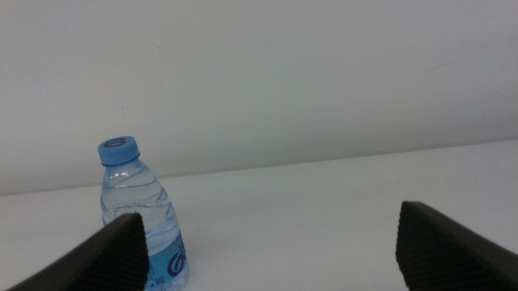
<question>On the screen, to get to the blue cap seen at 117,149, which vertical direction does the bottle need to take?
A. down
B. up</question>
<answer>B.</answer>
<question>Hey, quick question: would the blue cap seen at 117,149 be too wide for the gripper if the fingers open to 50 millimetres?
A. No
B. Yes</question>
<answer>A.</answer>
